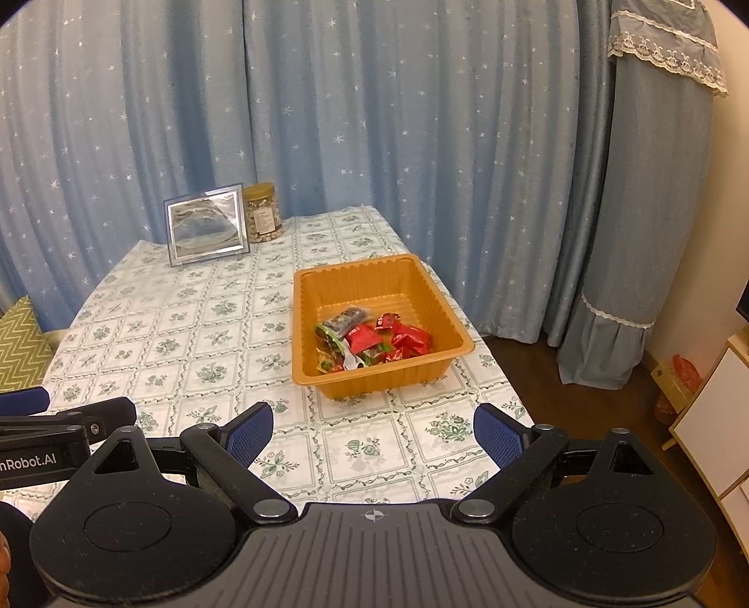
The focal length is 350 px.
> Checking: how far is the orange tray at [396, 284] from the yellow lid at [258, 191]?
46.5 cm
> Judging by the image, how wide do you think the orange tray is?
21.3 cm
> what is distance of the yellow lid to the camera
80.4 cm
